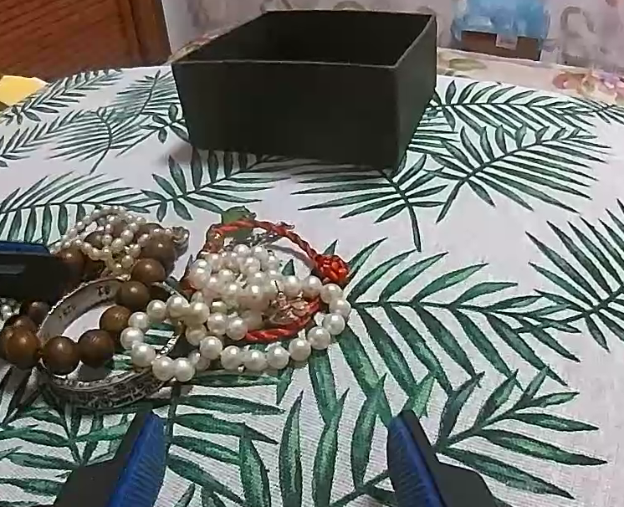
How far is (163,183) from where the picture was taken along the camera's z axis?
0.276 m

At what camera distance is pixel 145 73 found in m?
0.447

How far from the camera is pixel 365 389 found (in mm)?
160

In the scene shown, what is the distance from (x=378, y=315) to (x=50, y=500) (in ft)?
0.423

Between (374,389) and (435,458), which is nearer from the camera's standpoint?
(435,458)

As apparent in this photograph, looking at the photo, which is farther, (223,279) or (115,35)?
(115,35)

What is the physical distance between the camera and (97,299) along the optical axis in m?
0.201

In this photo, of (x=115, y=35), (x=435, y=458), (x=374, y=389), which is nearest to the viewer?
(x=435, y=458)

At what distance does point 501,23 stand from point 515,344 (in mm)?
1953

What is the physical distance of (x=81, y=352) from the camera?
0.163 metres

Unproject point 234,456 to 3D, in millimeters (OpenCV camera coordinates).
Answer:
(-23, 60, 143)

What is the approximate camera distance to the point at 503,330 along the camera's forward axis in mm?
174

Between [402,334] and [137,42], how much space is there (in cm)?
145.1

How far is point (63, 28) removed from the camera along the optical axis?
1.075m

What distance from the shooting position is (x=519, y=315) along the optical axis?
0.179 metres

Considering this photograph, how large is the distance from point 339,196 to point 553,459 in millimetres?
158

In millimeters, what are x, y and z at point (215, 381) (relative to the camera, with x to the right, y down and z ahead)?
(-32, 43, 166)

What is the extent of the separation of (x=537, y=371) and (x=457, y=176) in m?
0.126

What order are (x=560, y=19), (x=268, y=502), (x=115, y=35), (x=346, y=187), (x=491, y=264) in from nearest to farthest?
(x=268, y=502)
(x=491, y=264)
(x=346, y=187)
(x=115, y=35)
(x=560, y=19)

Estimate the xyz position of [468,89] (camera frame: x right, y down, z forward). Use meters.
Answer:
(0.115, -0.120, 0.351)

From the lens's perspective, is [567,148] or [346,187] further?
[567,148]

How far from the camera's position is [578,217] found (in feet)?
0.736

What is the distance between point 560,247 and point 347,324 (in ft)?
0.342
